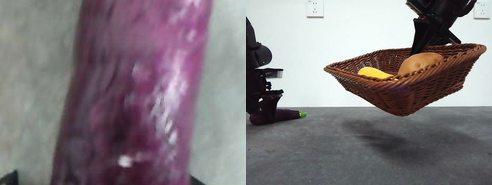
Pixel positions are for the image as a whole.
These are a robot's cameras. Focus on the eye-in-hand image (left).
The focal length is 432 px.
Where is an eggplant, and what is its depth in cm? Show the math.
Location: (136, 107)
Endpoints: (69, 90), (195, 103)
Apparent size = sqrt((195 - 69)^2 + (103 - 90)^2) = 127 px
Actual size ≈ 3.1 cm
Depth = focal length * actual size / apparent size = 432 * 3.1 / 127 = 10.5 cm
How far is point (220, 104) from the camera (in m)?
0.143
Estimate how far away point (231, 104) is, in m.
0.143
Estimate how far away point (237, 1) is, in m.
0.143
